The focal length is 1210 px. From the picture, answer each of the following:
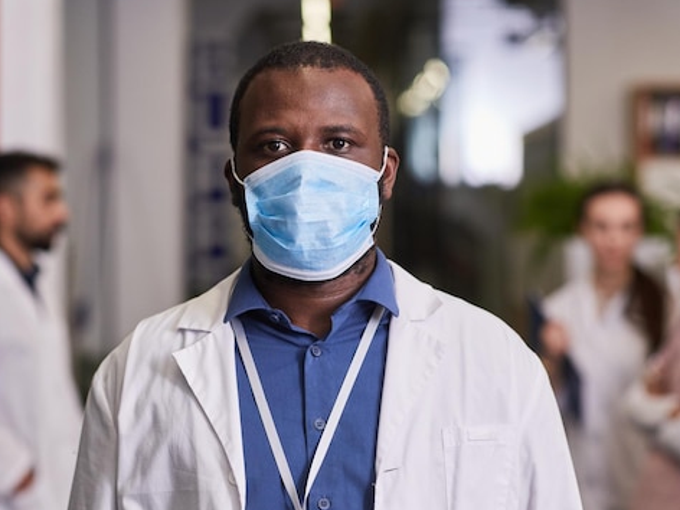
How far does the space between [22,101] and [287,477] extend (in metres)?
3.62

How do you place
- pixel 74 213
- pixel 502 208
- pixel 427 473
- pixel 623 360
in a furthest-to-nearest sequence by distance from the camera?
pixel 502 208 > pixel 74 213 > pixel 623 360 > pixel 427 473

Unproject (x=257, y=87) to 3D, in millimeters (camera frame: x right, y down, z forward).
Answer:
(-107, -217, 1559)

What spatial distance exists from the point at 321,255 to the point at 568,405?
2.51 meters

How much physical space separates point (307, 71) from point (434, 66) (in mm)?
7320

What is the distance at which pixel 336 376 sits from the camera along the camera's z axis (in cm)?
155

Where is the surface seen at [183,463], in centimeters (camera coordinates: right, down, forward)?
(-20, 26, 153)

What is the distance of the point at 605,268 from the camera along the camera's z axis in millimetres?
4061

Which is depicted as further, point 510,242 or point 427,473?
point 510,242

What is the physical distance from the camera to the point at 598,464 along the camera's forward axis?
3.90 meters

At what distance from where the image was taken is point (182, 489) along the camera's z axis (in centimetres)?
153

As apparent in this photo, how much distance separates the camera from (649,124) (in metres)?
7.10

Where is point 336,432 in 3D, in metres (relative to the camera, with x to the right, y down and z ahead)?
(0.00, 0.22, 1.52)

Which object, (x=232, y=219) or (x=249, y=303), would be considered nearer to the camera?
(x=249, y=303)

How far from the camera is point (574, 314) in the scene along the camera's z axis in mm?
4023

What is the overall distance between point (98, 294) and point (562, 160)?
3.01 meters

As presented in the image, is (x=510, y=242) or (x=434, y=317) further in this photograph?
(x=510, y=242)

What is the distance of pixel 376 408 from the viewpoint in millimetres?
1549

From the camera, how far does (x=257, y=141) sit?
5.11 ft

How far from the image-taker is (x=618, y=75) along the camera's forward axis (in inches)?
288

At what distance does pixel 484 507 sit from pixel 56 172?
8.70 ft

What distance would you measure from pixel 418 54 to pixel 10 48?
453cm

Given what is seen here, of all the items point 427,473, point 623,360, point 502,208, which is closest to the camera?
point 427,473
